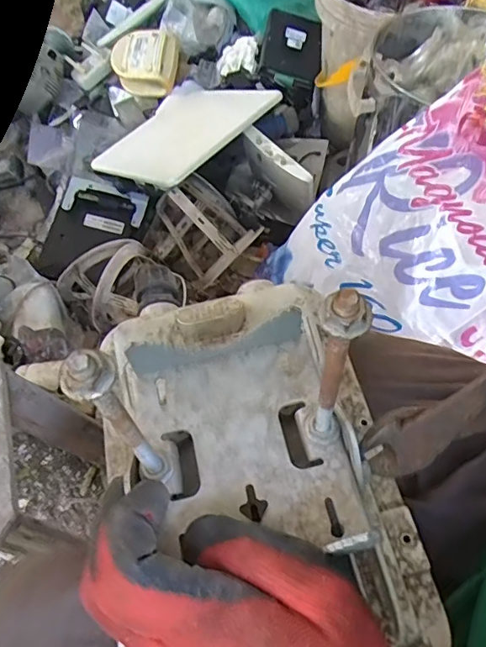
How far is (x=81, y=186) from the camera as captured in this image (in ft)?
3.16

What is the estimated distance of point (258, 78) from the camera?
105.7 centimetres

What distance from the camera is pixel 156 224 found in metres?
0.95

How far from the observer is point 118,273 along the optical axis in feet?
2.75

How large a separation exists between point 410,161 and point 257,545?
477mm

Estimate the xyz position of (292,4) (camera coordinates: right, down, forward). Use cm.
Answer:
(11.0, -71.3, 109.5)

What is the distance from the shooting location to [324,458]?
0.799 ft

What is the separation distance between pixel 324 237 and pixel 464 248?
17.7 centimetres

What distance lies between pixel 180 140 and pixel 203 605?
2.859ft

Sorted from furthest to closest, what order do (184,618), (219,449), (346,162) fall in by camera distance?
(346,162), (219,449), (184,618)

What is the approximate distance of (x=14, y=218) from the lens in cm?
109.8

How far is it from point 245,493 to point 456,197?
16.99 inches

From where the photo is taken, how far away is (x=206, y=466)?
246 millimetres

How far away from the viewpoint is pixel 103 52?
44.95 inches

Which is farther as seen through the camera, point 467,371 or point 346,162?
point 346,162

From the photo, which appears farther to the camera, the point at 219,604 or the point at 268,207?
the point at 268,207

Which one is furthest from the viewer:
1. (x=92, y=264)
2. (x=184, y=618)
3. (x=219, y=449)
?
(x=92, y=264)

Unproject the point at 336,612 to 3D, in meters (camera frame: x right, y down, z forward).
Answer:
(0.035, 0.107, 0.181)

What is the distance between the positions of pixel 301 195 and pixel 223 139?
0.17m

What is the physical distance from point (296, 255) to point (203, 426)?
0.50m

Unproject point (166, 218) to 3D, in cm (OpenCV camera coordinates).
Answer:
(-14.3, -19.6, 90.8)

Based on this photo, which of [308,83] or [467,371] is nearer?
[467,371]

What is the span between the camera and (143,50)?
3.433ft
